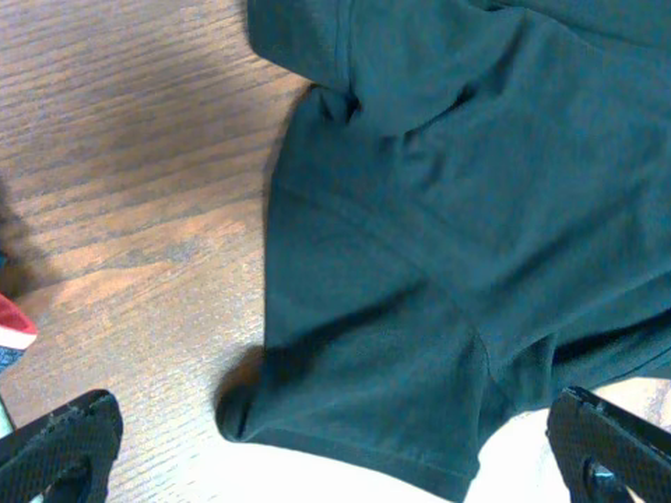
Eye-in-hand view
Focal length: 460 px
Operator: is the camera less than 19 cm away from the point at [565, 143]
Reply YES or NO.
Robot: NO.
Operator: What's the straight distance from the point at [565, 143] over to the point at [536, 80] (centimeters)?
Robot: approx 4.6 cm
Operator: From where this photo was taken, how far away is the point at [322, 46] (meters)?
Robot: Estimated at 0.271 m.
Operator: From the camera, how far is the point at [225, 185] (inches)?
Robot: Looks like 10.2 in.
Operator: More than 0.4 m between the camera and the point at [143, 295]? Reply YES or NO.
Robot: NO.
